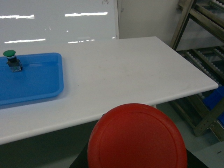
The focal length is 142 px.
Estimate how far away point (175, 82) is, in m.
0.576
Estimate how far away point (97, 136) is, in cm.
7.0
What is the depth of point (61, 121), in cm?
39.9
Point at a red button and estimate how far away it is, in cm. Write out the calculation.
Pixel: (137, 137)
Edge pixels: (90, 135), (181, 135)
Apparent span = 181 - 90 = 91 px
Physical span: about 4.5 cm
Depth = focal length * physical span / apparent span = 142 * 4.5 / 91 = 7.0 cm
